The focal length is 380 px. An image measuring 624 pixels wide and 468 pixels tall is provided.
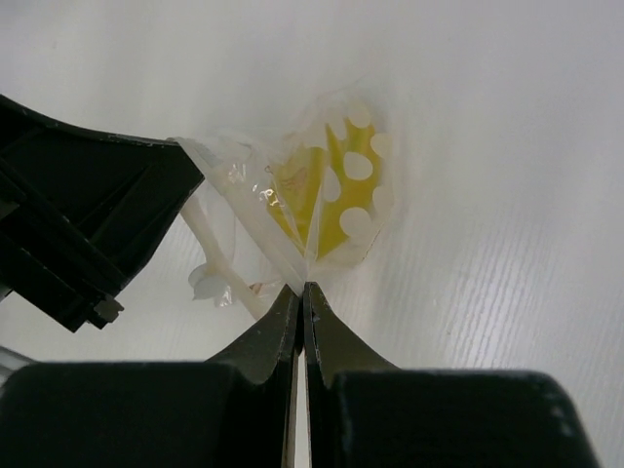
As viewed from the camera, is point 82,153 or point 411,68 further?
point 411,68

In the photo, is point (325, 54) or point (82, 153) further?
point (325, 54)

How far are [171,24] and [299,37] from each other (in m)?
0.112

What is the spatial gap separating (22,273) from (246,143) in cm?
19.5

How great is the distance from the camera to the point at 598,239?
0.235m

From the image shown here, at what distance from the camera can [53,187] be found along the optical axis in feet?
0.444

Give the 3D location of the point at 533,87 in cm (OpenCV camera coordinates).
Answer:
(14.4, -9.7, 24.5)

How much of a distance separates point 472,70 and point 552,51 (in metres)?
0.049

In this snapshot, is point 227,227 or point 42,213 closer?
point 42,213

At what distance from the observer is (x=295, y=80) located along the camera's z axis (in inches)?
11.13

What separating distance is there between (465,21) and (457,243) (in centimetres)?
15.0

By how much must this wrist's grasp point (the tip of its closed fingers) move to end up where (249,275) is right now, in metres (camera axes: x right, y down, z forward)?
(-0.042, 0.008, 0.132)

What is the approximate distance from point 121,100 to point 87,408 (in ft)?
1.130

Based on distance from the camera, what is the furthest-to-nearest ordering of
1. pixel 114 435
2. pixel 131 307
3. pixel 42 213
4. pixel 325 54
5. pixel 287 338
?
pixel 131 307 → pixel 325 54 → pixel 42 213 → pixel 287 338 → pixel 114 435

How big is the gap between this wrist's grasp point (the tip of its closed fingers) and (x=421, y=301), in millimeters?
138

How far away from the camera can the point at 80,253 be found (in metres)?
0.134

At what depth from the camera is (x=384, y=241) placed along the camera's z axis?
0.873ft

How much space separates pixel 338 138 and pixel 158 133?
15.2 cm

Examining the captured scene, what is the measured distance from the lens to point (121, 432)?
30 mm

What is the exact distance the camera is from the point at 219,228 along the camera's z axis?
283mm

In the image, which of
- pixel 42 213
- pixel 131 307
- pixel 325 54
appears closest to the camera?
pixel 42 213

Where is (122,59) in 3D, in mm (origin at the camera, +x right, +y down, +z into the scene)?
(-160, -150, 319)

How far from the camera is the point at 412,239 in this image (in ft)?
0.858

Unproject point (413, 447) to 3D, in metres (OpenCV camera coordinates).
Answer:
(0.008, 0.017, 0.030)

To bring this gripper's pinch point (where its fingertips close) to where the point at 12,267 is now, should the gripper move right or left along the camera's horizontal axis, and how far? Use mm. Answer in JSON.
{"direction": "left", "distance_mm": 85}

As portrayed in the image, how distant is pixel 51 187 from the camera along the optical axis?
13.5 cm

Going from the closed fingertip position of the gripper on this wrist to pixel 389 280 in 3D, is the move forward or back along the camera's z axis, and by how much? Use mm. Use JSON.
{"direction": "forward", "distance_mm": 116}
